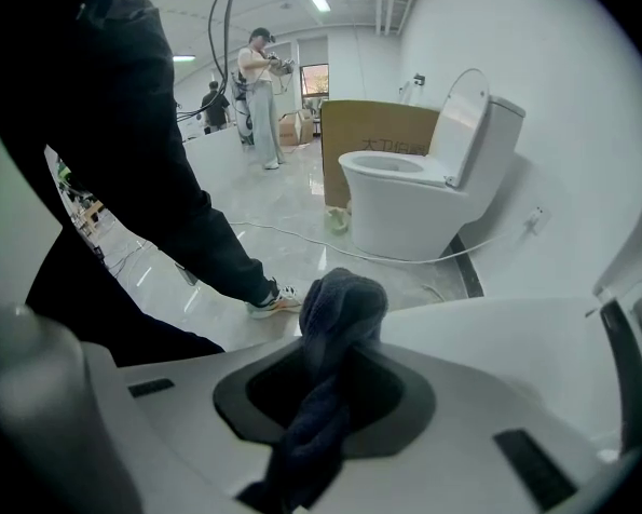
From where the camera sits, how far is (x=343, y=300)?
0.294 ft

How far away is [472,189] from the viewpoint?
15.80 inches

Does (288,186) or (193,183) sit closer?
(193,183)

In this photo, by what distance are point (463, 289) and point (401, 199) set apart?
1.751 ft

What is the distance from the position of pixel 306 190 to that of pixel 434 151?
0.97 meters

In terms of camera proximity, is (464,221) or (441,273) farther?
(441,273)

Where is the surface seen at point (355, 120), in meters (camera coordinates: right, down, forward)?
(0.173, -0.705, 0.684)

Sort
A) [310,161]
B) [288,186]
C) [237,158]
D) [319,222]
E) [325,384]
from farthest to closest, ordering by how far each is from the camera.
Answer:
[310,161], [237,158], [288,186], [319,222], [325,384]

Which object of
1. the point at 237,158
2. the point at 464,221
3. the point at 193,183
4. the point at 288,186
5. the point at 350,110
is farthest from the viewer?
the point at 237,158

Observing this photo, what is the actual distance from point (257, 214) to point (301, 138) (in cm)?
256.7

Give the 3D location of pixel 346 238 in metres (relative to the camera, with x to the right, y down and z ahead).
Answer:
(0.141, -0.103, 0.873)

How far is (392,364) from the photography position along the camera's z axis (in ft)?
0.21

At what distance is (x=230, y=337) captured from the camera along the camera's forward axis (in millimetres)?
529

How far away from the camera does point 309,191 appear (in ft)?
4.21

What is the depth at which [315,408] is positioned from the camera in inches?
3.16

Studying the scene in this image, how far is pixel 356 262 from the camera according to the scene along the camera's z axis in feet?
2.48

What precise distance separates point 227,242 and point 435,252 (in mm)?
800

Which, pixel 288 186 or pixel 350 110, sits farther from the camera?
pixel 288 186

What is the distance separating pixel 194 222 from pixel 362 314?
33.3 centimetres

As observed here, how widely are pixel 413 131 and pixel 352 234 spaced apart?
64.6 cm

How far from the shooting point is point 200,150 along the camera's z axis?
1132mm

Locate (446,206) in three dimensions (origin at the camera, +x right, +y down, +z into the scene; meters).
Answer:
(0.444, -0.180, 0.478)

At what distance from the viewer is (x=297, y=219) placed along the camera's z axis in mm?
1011
